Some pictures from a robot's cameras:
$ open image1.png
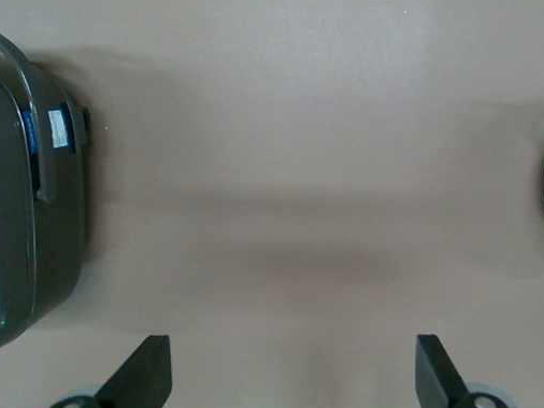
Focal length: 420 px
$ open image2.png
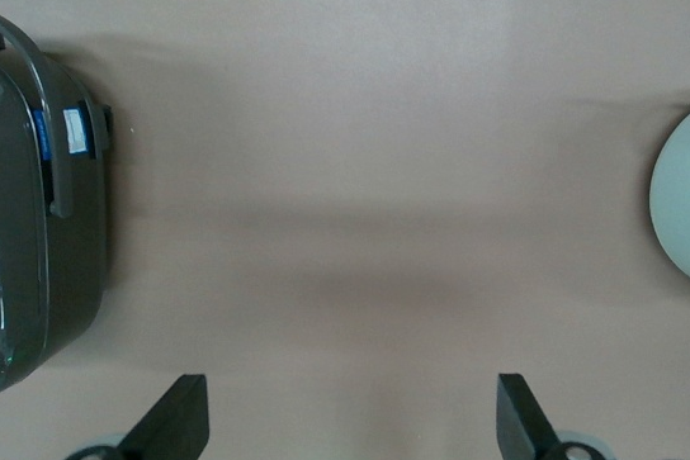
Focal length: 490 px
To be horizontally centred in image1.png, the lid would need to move right.
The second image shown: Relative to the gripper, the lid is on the left.
